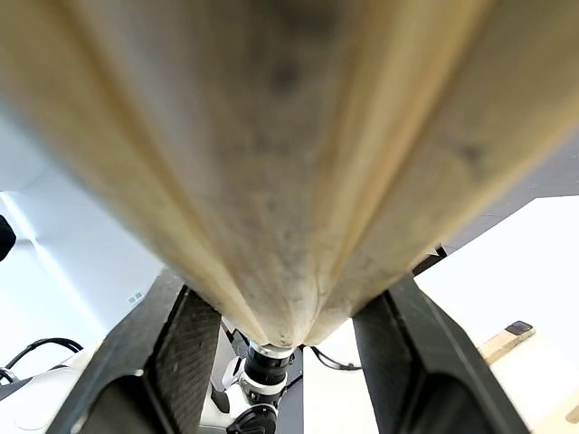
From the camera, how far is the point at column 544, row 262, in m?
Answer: 0.520 m
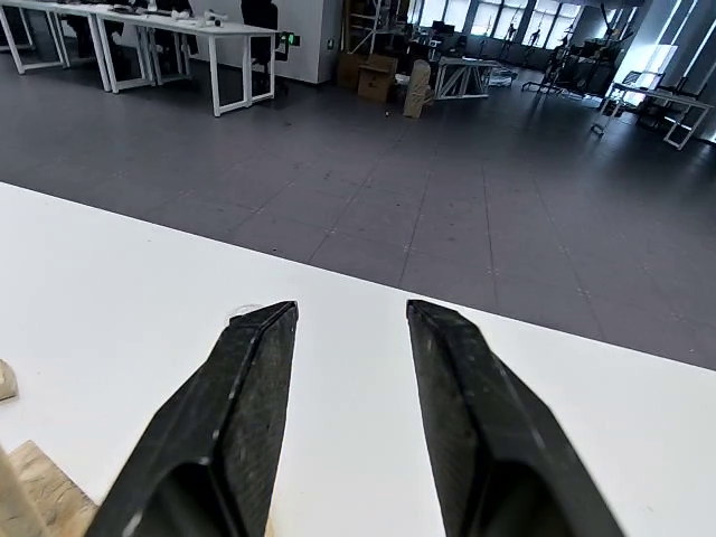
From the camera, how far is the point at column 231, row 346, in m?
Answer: 0.068 m
